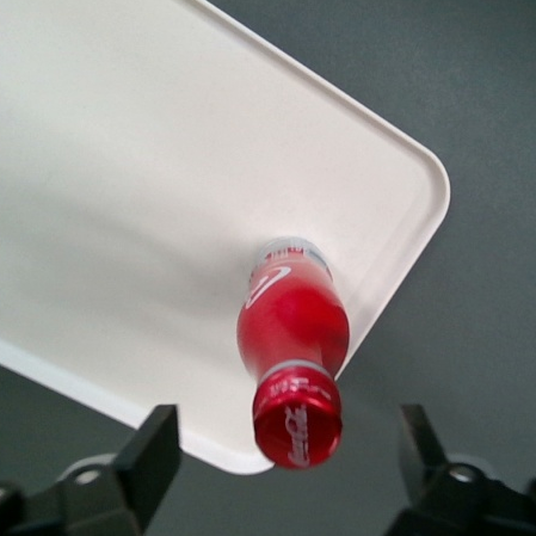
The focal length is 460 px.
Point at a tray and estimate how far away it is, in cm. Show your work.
Position in the image: (80, 190)
Endpoints: (47, 387), (223, 13)
Span in the image = √((223 - 47)² + (387 - 13)²) = 413 px
Physical span ≈ 27.1 cm
Distance from the camera = focal length × physical span / span in the image = 460 × 27.1 / 413 = 30.2 cm
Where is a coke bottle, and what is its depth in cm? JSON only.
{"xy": [291, 351], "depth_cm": 17.6}
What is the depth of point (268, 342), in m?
0.187
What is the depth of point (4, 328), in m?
0.302
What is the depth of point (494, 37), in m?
0.291
